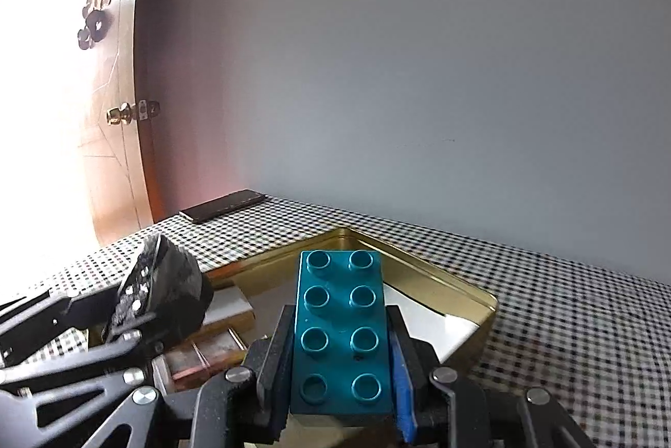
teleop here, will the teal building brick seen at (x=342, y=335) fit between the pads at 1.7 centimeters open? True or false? False.
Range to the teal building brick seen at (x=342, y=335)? 9.3 centimeters.
